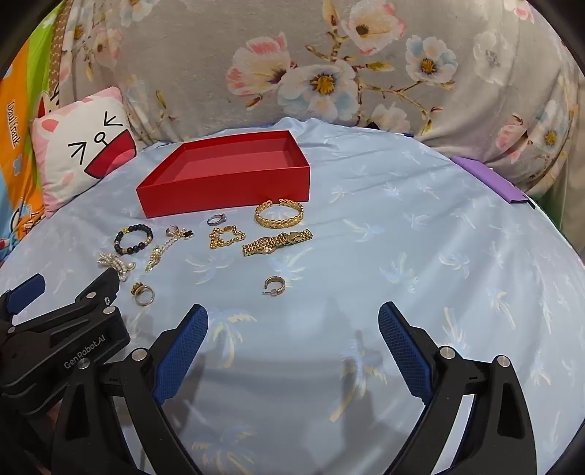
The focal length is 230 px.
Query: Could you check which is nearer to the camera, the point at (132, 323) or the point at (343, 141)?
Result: the point at (132, 323)
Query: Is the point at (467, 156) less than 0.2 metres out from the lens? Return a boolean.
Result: false
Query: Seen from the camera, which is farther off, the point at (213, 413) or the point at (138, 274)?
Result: the point at (138, 274)
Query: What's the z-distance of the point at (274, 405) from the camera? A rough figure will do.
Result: about 0.11 metres
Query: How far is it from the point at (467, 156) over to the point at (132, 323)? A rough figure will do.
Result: about 0.86 metres
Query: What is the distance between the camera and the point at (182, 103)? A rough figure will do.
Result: about 0.51 metres
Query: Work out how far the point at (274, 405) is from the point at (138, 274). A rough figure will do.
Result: about 0.18 metres
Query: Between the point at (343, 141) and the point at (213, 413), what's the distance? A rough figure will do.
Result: about 0.53 metres
